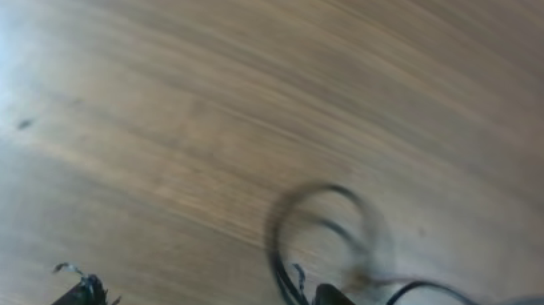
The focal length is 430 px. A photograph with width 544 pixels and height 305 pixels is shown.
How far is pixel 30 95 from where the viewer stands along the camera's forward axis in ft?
1.128

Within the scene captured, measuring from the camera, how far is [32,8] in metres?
0.345

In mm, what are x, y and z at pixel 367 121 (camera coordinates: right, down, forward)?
(93, -31, 445)

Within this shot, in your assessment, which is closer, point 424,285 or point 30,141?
point 30,141

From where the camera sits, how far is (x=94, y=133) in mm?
361

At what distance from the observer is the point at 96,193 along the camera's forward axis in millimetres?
360

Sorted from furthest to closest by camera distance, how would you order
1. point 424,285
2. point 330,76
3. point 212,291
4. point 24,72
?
1. point 424,285
2. point 330,76
3. point 212,291
4. point 24,72

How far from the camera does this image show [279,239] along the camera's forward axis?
16.28 inches

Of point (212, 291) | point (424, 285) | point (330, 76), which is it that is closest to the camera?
point (212, 291)

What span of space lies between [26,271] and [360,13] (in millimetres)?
393

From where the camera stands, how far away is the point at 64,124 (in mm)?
352

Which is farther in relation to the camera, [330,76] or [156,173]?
[330,76]

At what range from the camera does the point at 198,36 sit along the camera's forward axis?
1.284 ft

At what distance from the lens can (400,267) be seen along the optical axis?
0.455 m

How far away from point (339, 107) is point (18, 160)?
29.9cm

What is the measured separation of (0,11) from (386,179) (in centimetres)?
38.8

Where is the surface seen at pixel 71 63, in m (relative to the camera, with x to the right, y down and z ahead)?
(-0.174, -0.078, 0.355)

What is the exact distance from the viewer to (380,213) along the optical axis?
44.8 centimetres

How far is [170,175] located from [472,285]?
1.107 feet

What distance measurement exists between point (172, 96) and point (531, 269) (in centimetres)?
42.6

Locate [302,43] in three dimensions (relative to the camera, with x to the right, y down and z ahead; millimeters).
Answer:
(28, -106, 424)

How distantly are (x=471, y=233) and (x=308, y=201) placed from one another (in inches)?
7.32

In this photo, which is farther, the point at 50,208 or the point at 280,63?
the point at 280,63
